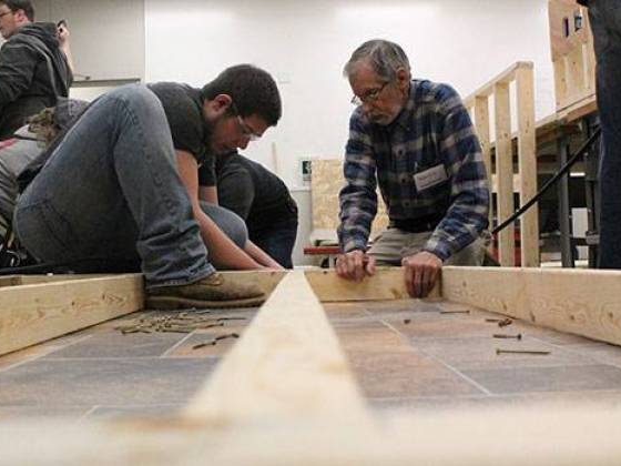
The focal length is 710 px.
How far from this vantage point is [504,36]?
28.0ft

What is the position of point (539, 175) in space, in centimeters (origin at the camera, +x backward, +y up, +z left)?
(-520, 41, -165)

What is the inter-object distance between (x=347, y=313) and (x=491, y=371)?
939mm

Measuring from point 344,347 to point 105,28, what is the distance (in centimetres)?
783

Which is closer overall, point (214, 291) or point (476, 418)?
point (476, 418)

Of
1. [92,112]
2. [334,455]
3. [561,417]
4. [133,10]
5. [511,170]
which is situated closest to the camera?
[334,455]

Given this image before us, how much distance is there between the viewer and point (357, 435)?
12.6 inches

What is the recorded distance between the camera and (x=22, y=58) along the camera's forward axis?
3261 mm

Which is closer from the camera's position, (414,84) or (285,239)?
(414,84)

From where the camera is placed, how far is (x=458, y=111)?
2720 mm

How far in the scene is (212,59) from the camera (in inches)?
331

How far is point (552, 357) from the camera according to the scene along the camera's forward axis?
1179 mm

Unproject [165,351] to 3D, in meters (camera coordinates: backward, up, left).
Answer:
(-1.31, -0.22, 0.27)

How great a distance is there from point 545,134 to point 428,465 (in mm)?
3792

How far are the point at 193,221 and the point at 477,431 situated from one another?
1.70m

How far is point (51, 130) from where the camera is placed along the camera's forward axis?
7.99ft

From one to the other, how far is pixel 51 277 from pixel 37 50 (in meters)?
1.66

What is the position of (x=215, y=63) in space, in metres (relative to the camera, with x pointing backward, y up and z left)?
(-8.40, 2.01, 1.13)

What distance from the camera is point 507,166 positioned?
4195mm

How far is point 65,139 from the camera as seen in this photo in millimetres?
2089

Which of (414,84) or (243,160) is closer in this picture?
(414,84)

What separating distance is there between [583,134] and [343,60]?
5450 millimetres

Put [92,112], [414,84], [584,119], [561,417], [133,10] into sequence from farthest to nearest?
[133,10]
[584,119]
[414,84]
[92,112]
[561,417]
